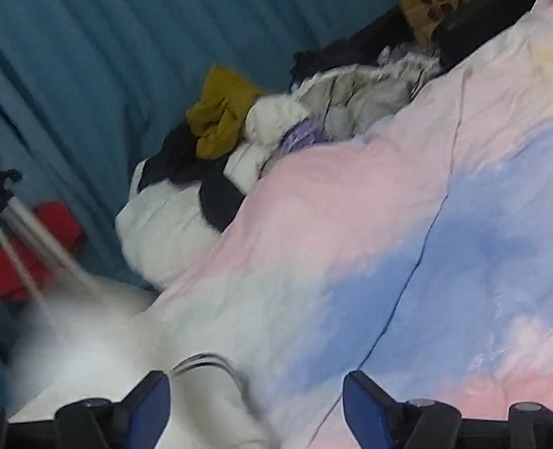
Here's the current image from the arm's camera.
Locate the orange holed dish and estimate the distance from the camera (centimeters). The camera can't see the orange holed dish from here.
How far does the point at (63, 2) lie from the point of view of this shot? Somewhere near 129.7 cm.
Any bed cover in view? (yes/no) Yes
